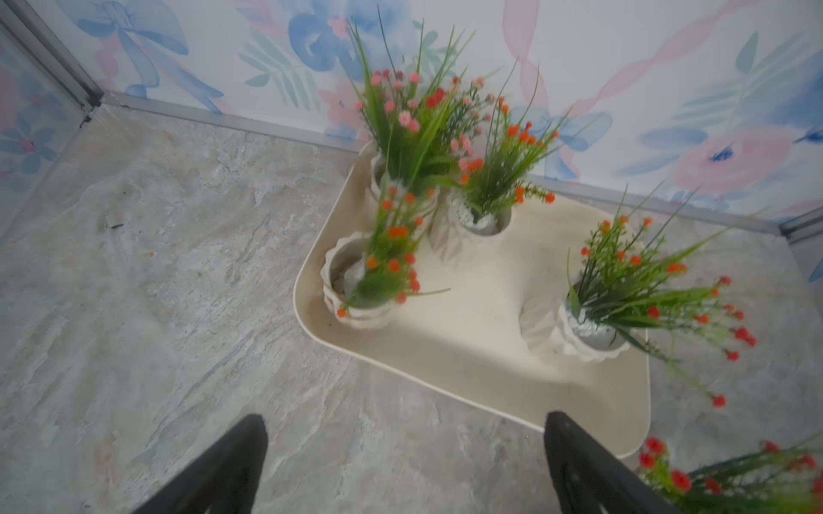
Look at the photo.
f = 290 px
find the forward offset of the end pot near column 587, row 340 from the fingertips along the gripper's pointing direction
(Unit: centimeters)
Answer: 17.7 cm
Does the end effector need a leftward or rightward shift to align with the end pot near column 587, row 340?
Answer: right
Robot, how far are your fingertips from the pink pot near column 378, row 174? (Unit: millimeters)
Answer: 282 mm
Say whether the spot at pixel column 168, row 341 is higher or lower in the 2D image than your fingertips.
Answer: higher
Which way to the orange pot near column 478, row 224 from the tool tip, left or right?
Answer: right
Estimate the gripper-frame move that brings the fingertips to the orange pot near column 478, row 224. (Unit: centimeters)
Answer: right: 8.4 cm, down: 2.8 cm, forward: 25.4 cm
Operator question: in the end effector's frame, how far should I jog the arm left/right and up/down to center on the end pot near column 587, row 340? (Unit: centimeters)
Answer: right: 19.5 cm, down: 12.3 cm
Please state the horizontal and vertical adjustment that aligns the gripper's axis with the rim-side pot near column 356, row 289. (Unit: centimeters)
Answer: left: 4.8 cm, down: 6.1 cm
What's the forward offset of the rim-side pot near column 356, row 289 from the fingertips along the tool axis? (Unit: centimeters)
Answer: 17.4 cm
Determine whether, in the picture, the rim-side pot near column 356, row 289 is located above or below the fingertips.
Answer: above
